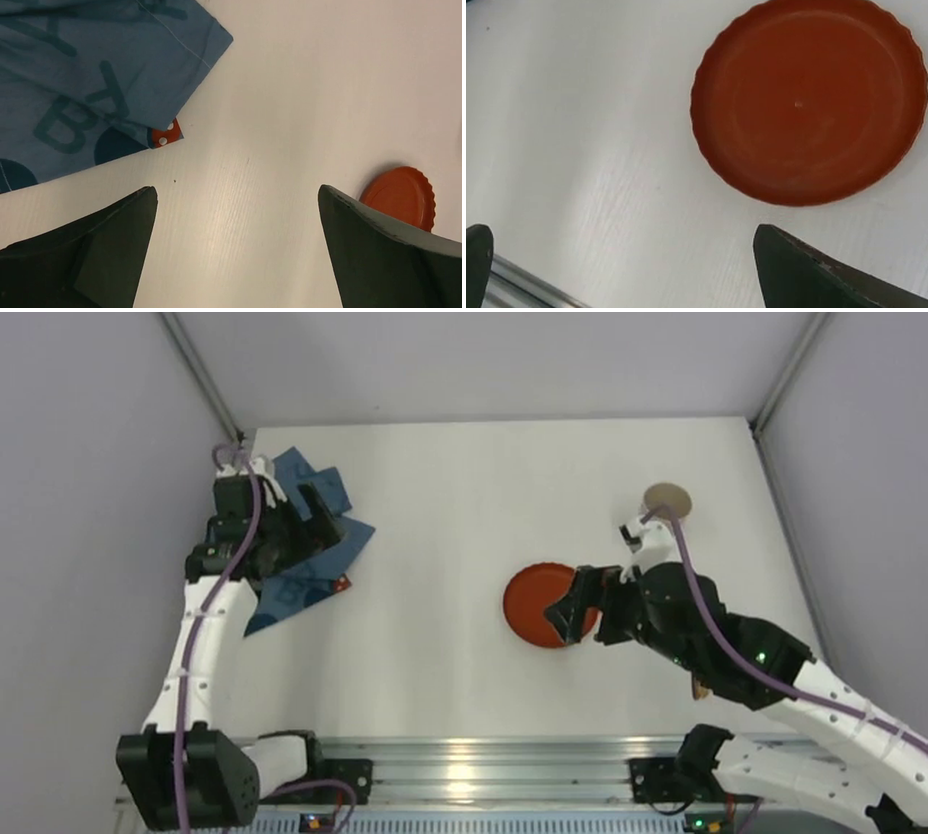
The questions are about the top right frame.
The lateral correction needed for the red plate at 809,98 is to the right.
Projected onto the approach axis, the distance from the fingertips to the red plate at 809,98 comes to 0.189 m.
